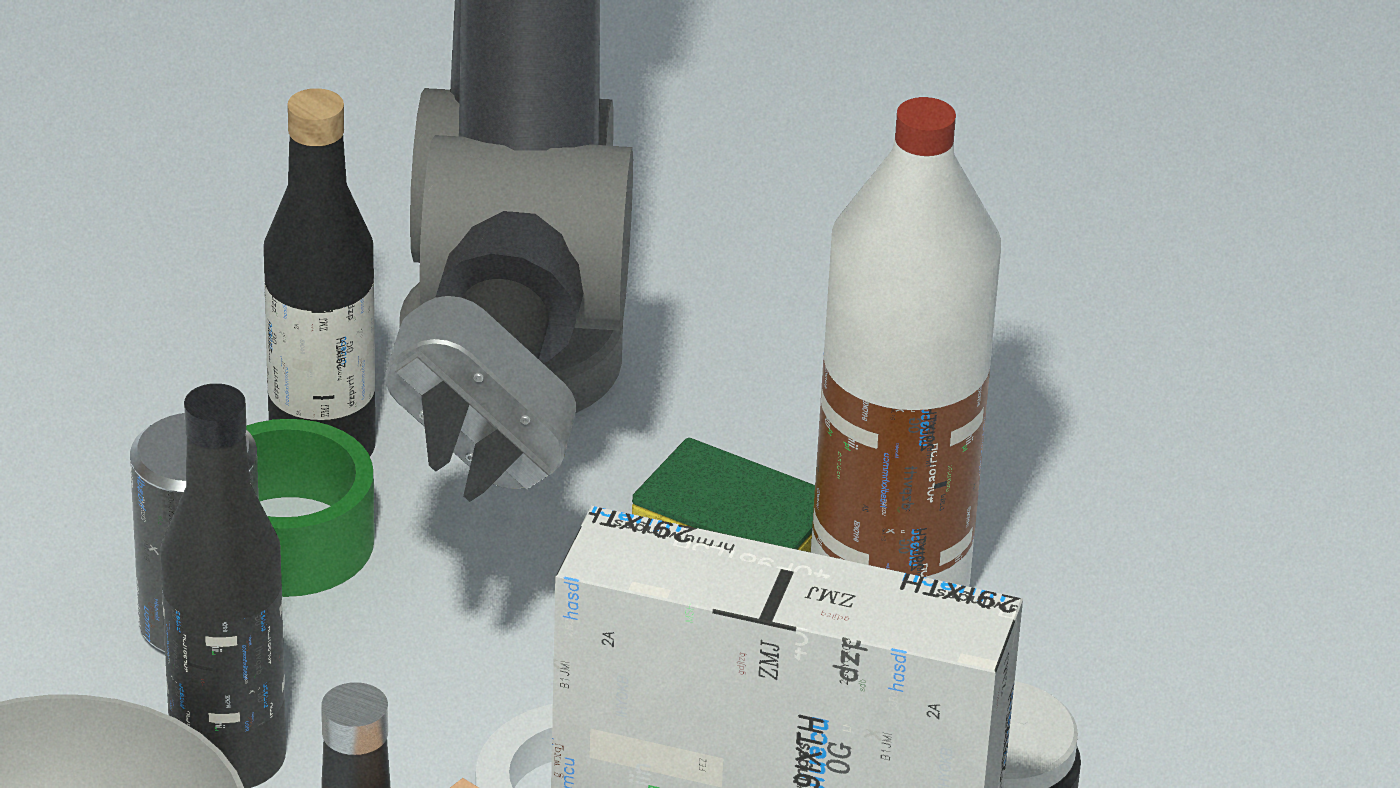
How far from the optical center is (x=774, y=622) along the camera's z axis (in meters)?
1.993

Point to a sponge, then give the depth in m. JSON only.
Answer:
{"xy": [728, 497], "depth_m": 2.501}

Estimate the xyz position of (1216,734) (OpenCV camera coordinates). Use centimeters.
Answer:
(27.3, 18.0, 239.9)

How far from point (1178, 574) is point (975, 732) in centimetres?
52.8

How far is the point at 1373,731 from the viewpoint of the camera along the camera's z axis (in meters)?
2.405

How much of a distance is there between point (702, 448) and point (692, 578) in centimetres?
52.3

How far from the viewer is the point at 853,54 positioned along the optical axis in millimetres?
2901

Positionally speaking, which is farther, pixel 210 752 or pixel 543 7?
pixel 543 7

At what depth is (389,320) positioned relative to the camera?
8.728 ft

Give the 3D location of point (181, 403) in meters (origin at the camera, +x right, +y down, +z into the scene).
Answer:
(-0.296, 0.005, 2.591)

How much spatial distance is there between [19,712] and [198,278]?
45.1 cm

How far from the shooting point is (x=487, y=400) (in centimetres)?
230.0

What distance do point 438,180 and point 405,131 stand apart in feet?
1.412

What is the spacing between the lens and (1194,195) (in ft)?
9.154

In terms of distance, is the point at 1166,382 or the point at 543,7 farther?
the point at 1166,382

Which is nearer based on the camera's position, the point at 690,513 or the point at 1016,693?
the point at 1016,693

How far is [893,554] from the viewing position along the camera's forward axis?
241.7 cm

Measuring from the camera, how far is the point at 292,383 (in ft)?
8.228
